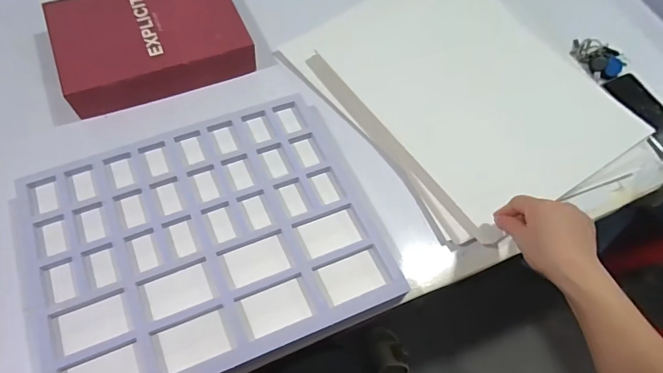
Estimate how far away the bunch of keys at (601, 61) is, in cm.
68.6
